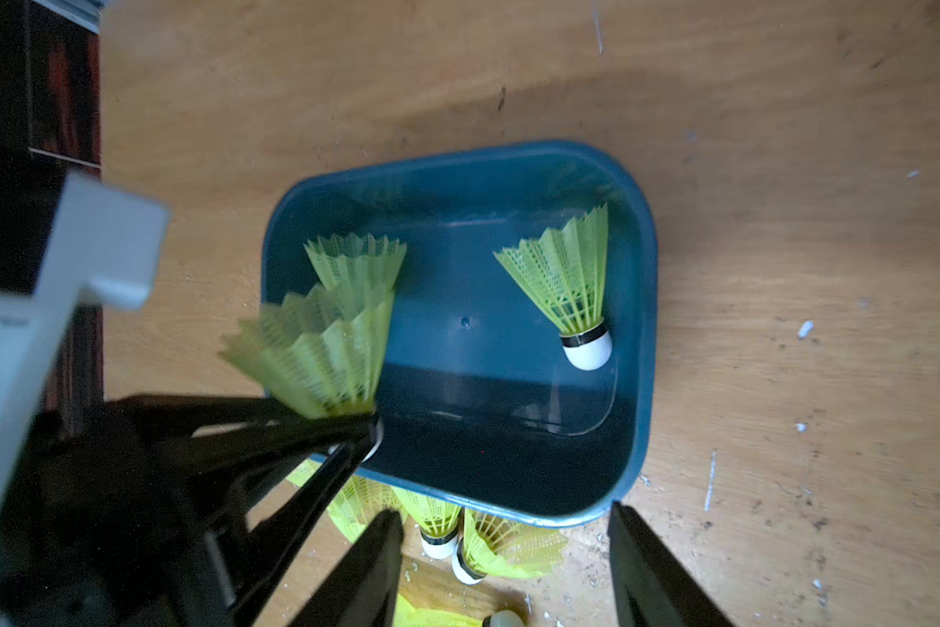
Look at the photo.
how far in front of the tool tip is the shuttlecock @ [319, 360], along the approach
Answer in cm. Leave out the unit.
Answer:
6.3
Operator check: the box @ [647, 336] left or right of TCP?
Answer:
right
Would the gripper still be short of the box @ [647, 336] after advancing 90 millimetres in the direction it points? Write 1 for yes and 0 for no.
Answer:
0
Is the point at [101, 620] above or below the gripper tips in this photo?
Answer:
below
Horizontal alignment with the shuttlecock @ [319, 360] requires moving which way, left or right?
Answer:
left
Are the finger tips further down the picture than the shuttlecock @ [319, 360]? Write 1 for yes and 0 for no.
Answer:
1
